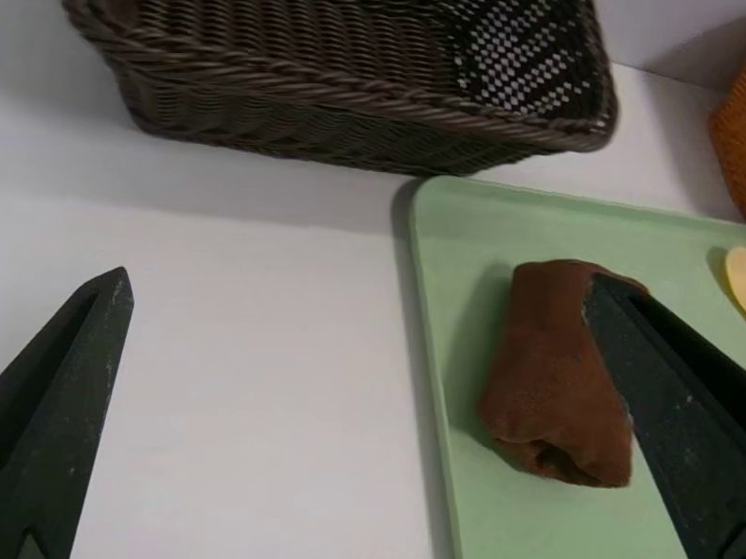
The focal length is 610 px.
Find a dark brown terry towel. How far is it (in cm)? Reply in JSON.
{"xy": [555, 417], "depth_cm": 30.3}
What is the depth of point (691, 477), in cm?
8.9
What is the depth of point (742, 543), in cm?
7.8
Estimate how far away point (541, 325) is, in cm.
32.9
